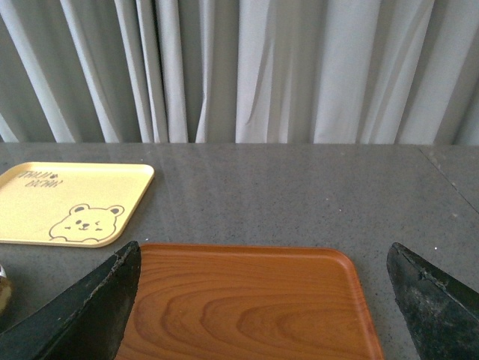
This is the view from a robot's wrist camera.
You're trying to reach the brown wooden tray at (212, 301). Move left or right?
left

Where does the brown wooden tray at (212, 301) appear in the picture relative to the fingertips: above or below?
below

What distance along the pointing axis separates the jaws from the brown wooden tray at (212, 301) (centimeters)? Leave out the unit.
15.8

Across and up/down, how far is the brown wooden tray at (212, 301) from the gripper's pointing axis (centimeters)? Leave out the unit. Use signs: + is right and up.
[-4.1, -22.7]

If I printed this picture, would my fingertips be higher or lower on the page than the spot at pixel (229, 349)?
higher

